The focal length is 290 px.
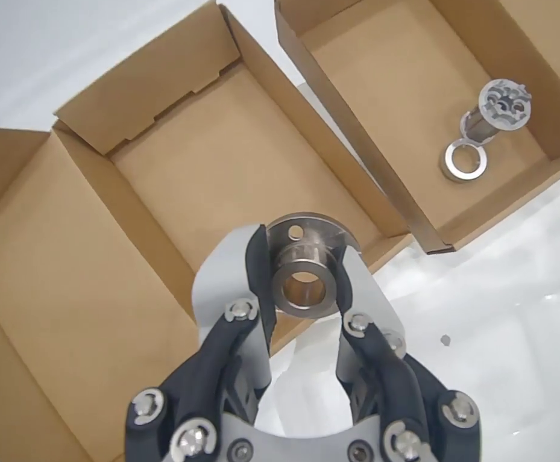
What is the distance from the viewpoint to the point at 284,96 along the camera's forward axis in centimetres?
33.0

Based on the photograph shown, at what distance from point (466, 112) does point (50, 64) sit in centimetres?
57.4

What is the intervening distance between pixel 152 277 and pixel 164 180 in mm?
144

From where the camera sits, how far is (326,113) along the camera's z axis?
35.3 centimetres

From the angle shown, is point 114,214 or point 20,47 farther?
point 20,47

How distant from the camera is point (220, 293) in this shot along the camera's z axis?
0.343 feet

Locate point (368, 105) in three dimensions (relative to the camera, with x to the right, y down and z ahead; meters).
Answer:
(0.109, -0.155, 0.364)

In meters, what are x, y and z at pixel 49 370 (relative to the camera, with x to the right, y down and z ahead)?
(-0.249, 0.149, 0.291)

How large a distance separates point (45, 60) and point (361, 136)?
472 millimetres

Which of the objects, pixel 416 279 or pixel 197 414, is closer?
pixel 197 414

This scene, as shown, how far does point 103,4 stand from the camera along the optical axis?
1.397 ft

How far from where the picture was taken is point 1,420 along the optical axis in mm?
257

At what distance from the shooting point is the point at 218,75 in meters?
0.368

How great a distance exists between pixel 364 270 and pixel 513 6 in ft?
1.260

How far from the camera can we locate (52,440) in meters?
0.273

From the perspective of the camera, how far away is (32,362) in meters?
0.294

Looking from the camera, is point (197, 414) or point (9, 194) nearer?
point (197, 414)

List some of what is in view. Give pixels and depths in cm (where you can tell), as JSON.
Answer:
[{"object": "flanged metal bushing", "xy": [302, 291], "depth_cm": 14.8}, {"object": "ring", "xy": [465, 163]}, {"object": "ribbed cylinder", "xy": [500, 109], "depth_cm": 30.3}]
